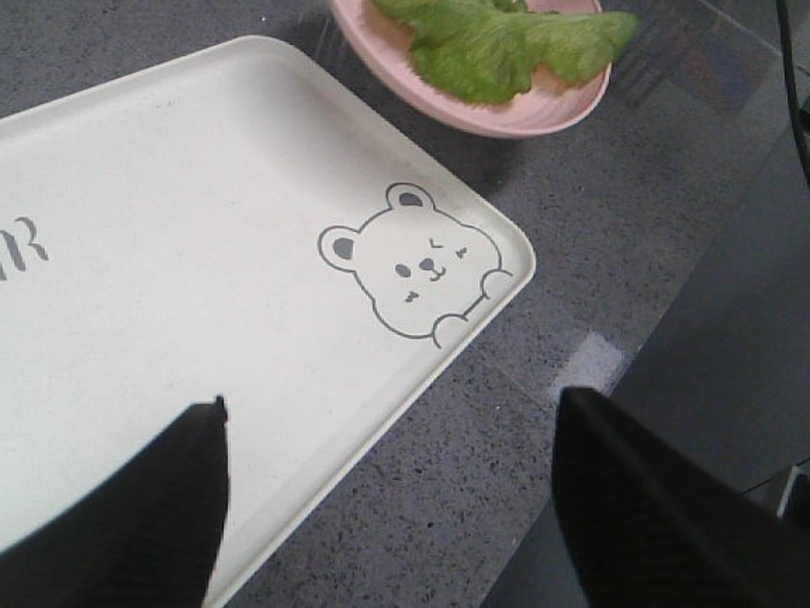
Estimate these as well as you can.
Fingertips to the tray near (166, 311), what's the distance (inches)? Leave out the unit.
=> 10.1
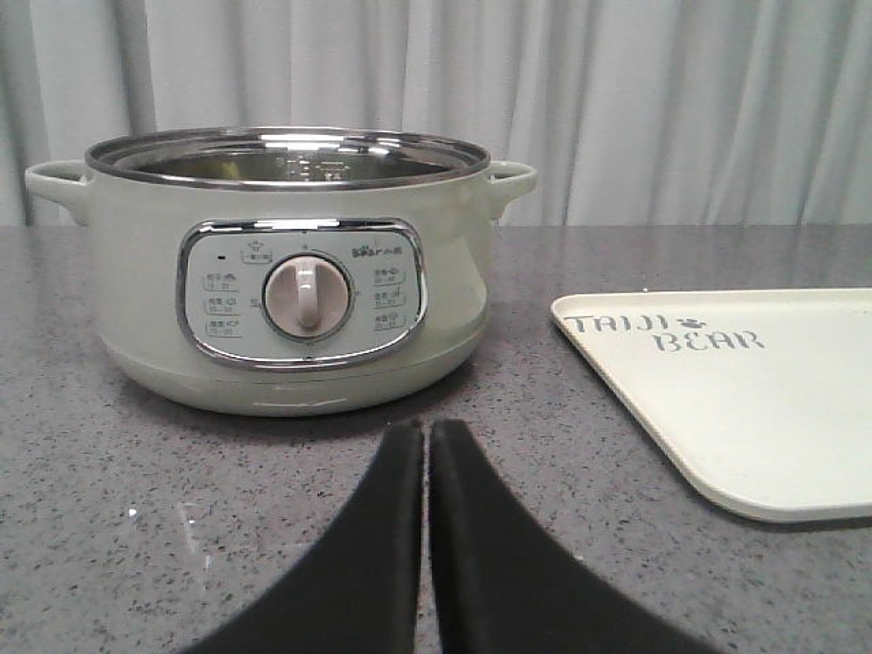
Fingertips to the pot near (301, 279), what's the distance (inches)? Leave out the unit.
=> 7.7
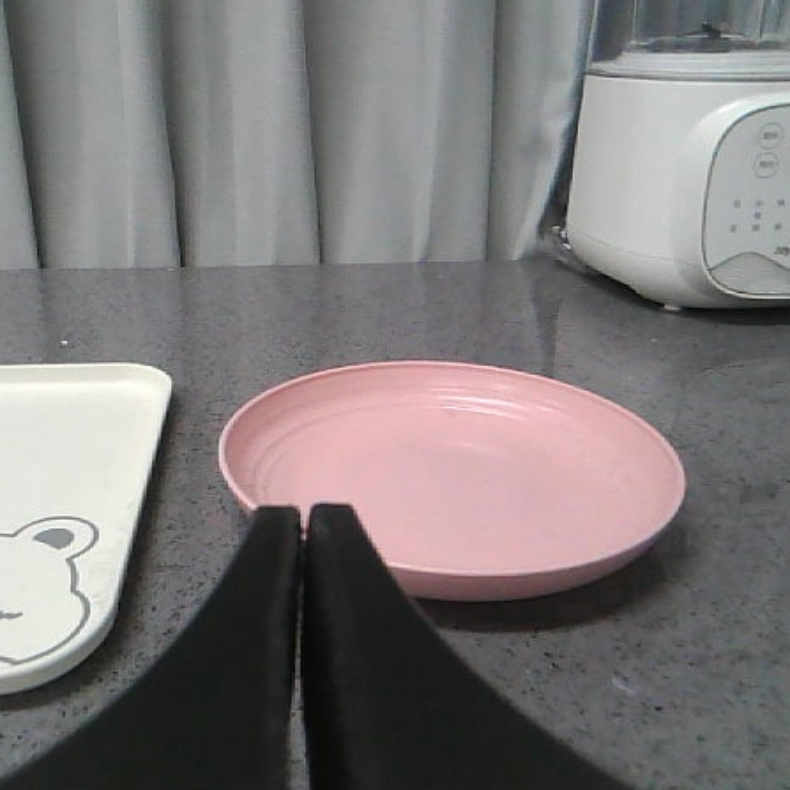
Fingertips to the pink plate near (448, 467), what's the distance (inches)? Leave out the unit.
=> 11.8
